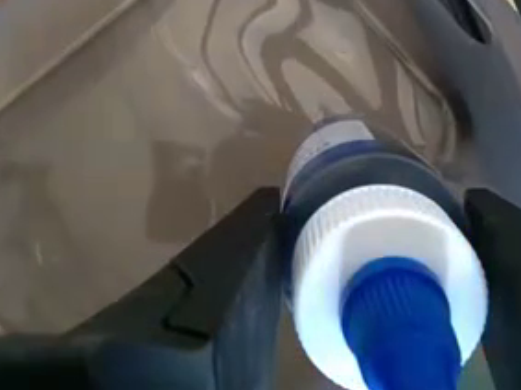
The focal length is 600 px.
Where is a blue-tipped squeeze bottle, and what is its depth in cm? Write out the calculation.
Location: (383, 282)
Edge pixels: (289, 288), (484, 276)
Size in pixels = √((484 − 289)² + (288 − 276)²) = 195 px
Physical size ≈ 2.8 cm
Depth = focal length × physical size ÷ size in pixels = 600 × 2.8 ÷ 195 = 8.6 cm
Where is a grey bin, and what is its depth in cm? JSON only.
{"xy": [120, 137], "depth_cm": 22.0}
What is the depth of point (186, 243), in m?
0.220
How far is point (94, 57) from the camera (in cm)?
22.0
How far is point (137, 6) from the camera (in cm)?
22.1
